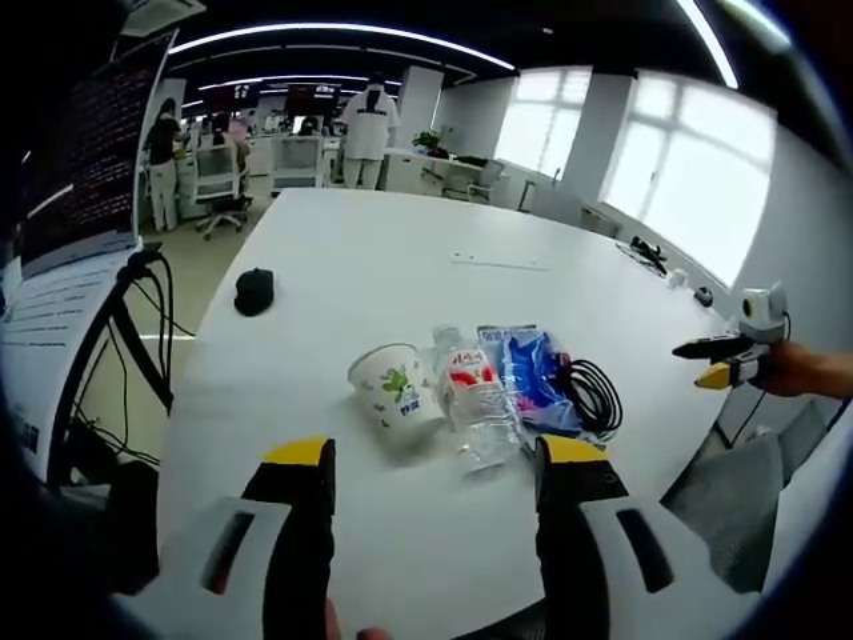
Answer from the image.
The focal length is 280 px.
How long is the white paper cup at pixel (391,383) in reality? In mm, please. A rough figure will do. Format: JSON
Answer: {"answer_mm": 90}
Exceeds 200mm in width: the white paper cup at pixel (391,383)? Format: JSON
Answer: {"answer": false}
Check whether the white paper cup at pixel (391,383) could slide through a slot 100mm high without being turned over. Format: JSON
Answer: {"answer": true}
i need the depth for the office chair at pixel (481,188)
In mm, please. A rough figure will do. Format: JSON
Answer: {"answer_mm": 2972}
